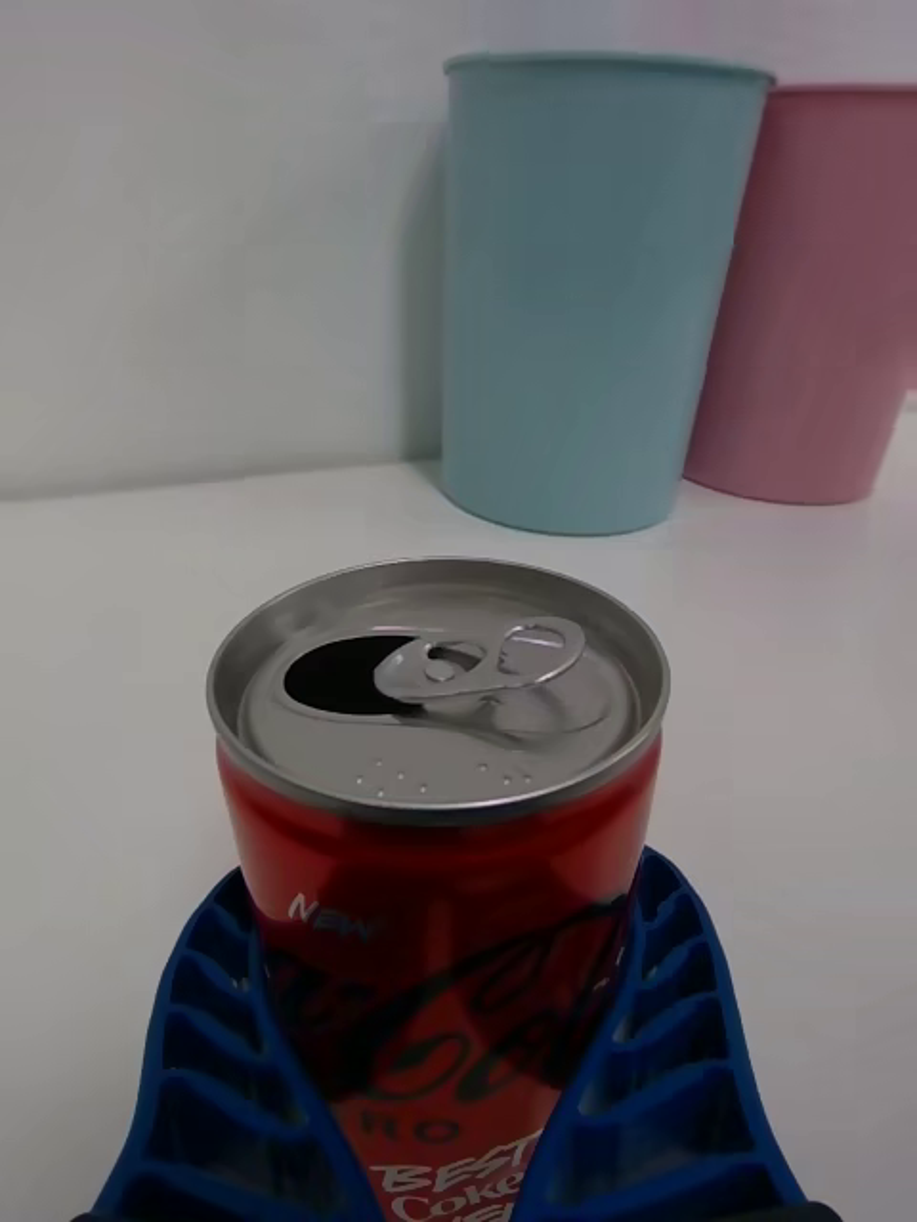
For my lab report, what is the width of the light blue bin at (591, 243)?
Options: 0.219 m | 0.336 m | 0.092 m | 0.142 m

0.142 m

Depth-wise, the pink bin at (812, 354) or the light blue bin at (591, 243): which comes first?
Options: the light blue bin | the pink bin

the light blue bin

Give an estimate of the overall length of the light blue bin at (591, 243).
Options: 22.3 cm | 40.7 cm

22.3 cm

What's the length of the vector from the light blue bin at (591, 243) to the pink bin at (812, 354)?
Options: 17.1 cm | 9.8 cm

17.1 cm

